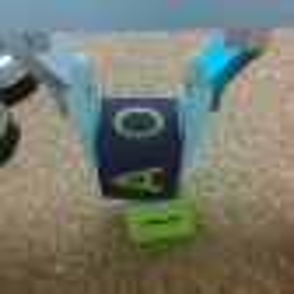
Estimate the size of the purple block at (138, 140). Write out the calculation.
Actual span ≈ 5.0 cm
Endpoints: (138, 99), (138, 197)
Apparent span = 197 − 99 = 98 px
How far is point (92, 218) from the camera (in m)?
0.22
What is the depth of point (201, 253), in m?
0.20
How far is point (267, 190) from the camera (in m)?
0.22
